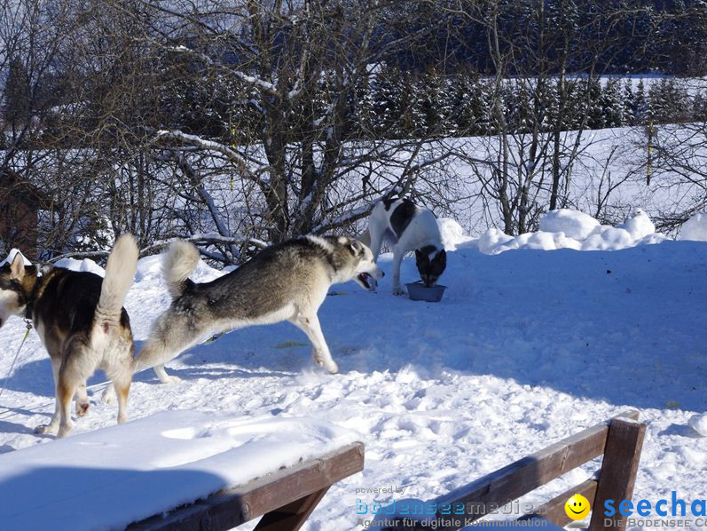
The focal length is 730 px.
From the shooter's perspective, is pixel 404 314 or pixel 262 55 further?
pixel 262 55

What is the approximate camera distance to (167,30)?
1364 cm

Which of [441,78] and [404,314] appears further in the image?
[441,78]

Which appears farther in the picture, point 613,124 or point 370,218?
point 613,124

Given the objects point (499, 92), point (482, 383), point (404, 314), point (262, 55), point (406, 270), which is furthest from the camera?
point (499, 92)

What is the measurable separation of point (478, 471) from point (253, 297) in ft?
9.73

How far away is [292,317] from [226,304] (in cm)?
71

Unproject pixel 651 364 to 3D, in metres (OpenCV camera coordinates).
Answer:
(2.73, 0.91, 6.61)

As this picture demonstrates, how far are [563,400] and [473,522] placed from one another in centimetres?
335

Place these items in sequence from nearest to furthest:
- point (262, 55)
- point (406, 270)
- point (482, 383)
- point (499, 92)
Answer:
point (482, 383)
point (406, 270)
point (262, 55)
point (499, 92)

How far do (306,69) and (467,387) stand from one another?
9.13 meters

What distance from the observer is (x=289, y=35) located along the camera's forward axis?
533 inches

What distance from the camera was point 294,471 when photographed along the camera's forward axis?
2.62 meters

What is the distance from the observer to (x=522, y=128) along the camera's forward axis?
56.5 ft

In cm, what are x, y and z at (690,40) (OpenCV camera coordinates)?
(774, -516, 1655)

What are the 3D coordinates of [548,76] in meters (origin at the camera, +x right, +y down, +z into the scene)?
(4.61, -4.45, 17.09)

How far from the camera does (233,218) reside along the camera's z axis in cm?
1468

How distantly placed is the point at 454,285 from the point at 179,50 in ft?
22.2

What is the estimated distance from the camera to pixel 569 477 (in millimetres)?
4437

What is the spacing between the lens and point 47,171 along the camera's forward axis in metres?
13.6

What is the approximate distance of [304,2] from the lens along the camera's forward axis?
45.3 ft

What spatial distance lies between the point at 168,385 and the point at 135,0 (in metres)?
8.93

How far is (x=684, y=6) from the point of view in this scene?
16364 millimetres
